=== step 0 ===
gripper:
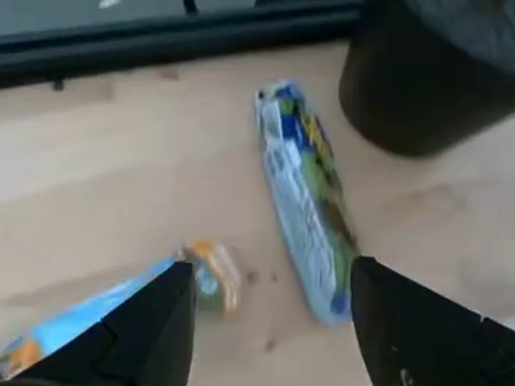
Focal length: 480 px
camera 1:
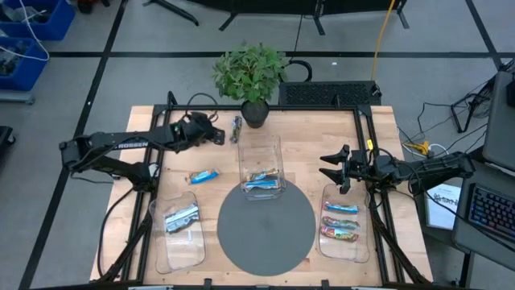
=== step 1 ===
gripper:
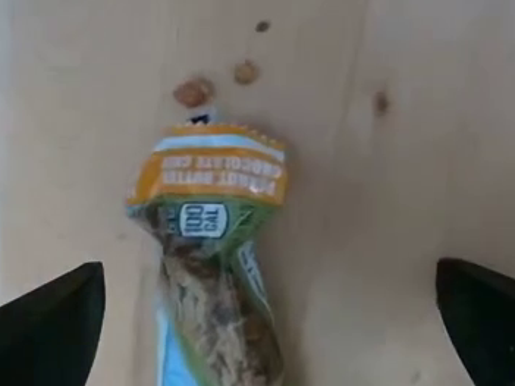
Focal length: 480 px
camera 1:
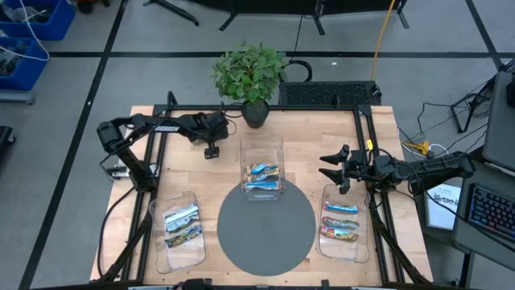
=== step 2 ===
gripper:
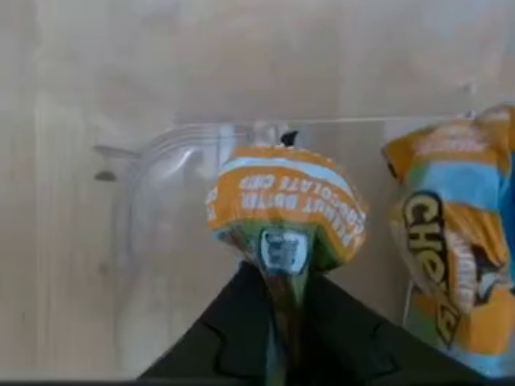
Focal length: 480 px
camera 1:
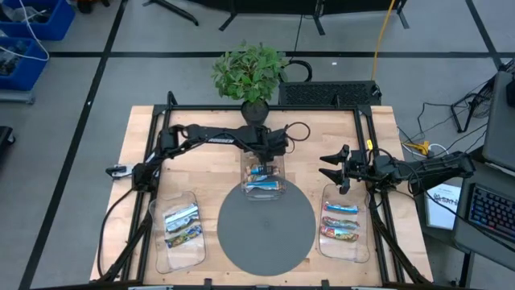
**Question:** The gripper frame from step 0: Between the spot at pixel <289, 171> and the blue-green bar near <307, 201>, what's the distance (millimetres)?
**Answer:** 21 millimeters

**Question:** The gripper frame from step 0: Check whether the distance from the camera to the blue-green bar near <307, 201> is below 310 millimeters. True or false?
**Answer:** True

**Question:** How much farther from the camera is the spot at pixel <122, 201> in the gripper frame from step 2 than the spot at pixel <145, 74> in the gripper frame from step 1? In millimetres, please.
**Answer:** 24 millimeters

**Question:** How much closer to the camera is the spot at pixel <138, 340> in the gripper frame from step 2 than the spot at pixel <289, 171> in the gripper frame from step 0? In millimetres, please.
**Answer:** 103 millimeters

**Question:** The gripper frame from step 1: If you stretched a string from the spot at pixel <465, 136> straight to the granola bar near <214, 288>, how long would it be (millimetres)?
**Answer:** 64 millimeters

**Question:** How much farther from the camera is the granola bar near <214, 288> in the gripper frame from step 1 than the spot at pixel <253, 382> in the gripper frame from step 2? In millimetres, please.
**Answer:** 48 millimeters

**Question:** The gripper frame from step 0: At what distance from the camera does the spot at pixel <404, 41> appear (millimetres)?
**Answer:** 212 millimeters

